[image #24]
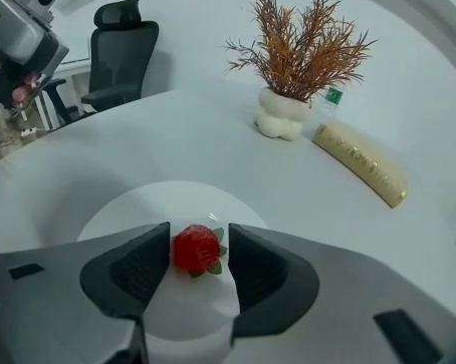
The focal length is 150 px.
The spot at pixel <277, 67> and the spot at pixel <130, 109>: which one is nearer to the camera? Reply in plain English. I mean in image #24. It's the spot at pixel <277, 67>.
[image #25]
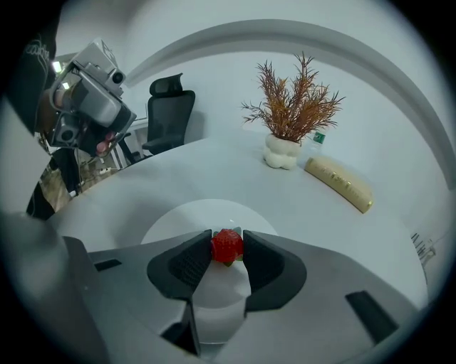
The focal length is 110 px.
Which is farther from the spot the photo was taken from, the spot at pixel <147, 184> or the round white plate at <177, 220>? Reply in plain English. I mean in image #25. The spot at pixel <147, 184>, by depth.
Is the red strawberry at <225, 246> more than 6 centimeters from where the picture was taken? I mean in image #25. Yes.
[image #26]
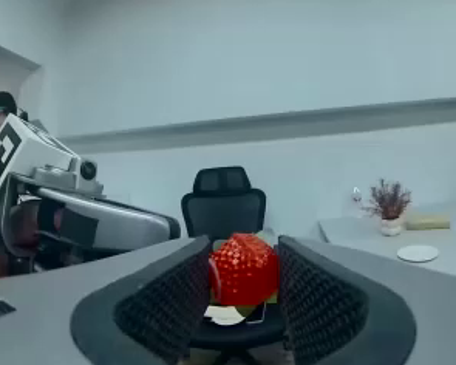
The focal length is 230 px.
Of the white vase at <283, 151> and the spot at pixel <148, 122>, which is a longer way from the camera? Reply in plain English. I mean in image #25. Farther: the spot at pixel <148, 122>
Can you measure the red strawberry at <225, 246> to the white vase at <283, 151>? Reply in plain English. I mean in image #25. 25.1 centimeters
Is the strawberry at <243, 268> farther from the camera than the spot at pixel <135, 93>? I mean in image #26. No.
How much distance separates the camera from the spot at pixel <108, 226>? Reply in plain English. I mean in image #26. The camera is 15.5 centimeters from the spot at pixel <108, 226>.
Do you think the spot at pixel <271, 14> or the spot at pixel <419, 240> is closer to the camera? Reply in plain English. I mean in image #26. The spot at pixel <419, 240> is nearer.
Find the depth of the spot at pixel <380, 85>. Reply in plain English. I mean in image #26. I'd say 122.4 centimeters.
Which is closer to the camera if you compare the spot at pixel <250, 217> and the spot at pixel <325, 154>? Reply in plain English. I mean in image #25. Looks like the spot at pixel <250, 217>.
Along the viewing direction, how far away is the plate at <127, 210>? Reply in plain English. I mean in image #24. Looks like 11.0 centimeters.
